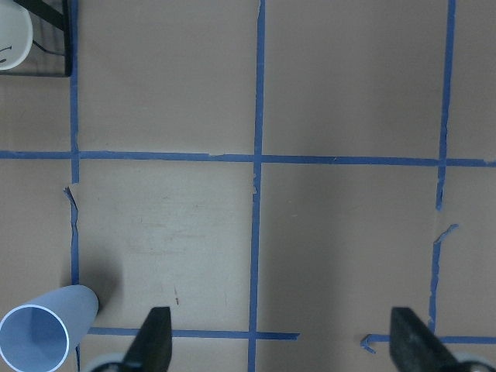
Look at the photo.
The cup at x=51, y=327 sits 44.9 cm from the camera.
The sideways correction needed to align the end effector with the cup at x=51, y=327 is 26.2 cm left.
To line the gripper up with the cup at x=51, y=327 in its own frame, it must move 14.9 cm down.
